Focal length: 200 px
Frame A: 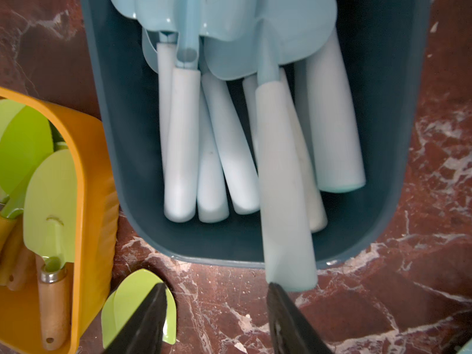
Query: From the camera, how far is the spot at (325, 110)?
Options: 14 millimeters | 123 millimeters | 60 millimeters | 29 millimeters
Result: 123 millimeters
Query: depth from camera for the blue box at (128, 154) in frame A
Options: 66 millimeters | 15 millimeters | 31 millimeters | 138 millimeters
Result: 138 millimeters
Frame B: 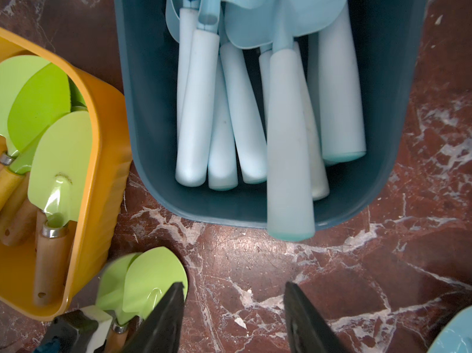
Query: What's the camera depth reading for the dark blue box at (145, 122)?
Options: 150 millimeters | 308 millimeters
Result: 150 millimeters
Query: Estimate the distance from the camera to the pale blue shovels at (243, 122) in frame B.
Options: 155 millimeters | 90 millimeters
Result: 155 millimeters
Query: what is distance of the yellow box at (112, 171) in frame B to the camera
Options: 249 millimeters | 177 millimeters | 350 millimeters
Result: 177 millimeters
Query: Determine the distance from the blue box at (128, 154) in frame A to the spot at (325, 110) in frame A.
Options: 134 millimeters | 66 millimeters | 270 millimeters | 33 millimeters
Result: 134 millimeters
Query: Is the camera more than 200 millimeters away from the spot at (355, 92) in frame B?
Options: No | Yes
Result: No
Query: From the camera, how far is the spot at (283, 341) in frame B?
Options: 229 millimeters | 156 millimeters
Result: 229 millimeters
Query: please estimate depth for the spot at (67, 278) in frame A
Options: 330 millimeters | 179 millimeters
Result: 179 millimeters
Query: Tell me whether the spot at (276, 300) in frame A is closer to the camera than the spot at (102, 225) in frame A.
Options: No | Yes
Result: Yes
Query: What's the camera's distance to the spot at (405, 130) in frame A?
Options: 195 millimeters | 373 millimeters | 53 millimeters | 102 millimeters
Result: 102 millimeters
